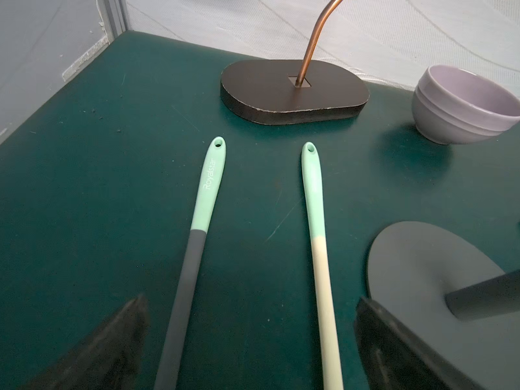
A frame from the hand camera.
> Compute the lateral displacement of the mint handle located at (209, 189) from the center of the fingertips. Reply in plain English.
Compared with the fingertips, the mint handle located at (209, 189) sits off to the side by 3.6 centimetres to the left.
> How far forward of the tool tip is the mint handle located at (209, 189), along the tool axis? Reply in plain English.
Ignoring sideways offset, the mint handle located at (209, 189) is ahead of the fingertips along the gripper's axis by 10.5 centimetres.
